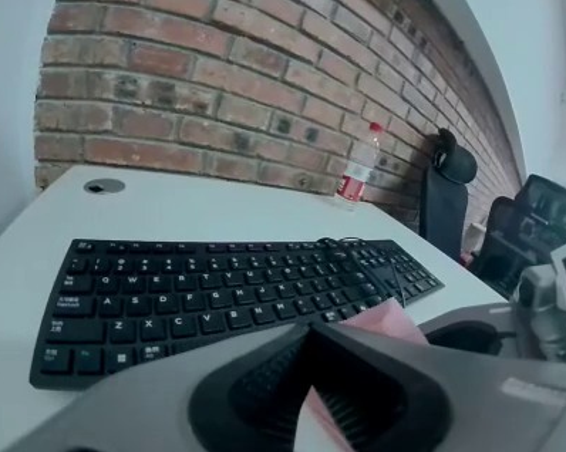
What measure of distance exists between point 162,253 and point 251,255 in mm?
83

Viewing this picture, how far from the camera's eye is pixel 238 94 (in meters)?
0.39

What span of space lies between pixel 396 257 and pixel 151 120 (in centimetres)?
49.4

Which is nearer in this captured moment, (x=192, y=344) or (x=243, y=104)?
(x=192, y=344)

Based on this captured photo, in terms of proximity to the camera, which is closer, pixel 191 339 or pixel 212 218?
pixel 191 339

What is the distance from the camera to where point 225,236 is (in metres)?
0.28

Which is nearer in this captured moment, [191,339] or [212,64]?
[191,339]

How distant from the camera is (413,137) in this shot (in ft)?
2.09

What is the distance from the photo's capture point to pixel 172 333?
12.4cm

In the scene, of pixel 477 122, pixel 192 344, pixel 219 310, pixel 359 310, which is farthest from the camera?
pixel 477 122

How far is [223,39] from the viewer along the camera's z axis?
1.059 feet

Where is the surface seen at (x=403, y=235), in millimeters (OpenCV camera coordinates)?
(308, 25, 501)

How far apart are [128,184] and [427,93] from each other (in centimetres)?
87.2

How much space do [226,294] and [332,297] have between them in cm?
9.6

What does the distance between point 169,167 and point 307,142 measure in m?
0.32

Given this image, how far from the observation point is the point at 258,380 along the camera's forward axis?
0.07m

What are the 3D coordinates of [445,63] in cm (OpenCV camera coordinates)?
(56.6, -58.7, 52.0)

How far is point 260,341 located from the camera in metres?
0.09

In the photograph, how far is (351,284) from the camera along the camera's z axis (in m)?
0.22

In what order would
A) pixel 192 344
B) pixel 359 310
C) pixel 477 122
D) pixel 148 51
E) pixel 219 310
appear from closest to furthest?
pixel 192 344 < pixel 219 310 < pixel 359 310 < pixel 148 51 < pixel 477 122

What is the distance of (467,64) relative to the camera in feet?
1.81

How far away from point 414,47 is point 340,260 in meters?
0.69

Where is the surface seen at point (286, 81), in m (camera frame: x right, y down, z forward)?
(0.002, -0.311, 0.410)
